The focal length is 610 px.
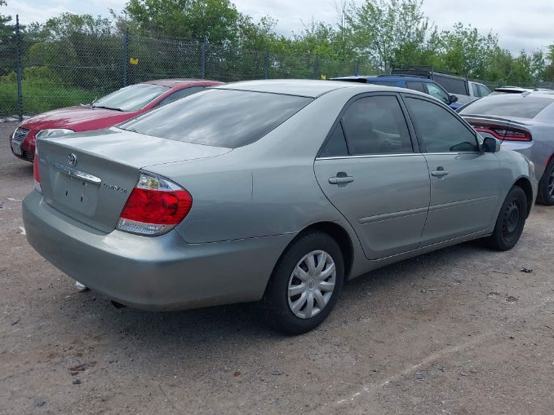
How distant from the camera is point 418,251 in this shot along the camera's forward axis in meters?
4.92

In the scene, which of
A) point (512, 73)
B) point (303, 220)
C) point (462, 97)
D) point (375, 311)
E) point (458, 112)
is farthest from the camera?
point (512, 73)

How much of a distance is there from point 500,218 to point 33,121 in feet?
21.2

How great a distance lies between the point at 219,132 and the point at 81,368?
5.48ft

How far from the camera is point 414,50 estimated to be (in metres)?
35.0

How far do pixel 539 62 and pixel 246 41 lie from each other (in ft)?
86.6

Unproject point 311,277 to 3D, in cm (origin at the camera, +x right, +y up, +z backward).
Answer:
(22, -46, -395)

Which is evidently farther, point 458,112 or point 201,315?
point 458,112

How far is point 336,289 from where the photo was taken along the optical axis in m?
4.17

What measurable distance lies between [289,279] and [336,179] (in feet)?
2.44

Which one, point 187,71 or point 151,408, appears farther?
point 187,71

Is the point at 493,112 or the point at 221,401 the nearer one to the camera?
the point at 221,401

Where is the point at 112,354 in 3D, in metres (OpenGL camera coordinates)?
(-0.99, -0.89, -3.69)

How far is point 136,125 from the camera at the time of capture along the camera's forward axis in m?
4.51

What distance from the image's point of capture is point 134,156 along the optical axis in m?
3.53

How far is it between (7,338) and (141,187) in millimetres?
1424

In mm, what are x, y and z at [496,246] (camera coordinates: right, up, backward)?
(2194, -391, -6035)

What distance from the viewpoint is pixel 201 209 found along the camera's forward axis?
3306 mm

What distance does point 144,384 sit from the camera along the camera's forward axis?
3373 mm

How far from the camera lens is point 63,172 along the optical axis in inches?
153

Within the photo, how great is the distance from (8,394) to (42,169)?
1533 mm

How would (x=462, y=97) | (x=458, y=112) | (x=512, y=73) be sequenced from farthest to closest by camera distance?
(x=512, y=73)
(x=462, y=97)
(x=458, y=112)

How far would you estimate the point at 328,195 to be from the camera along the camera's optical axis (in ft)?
12.9
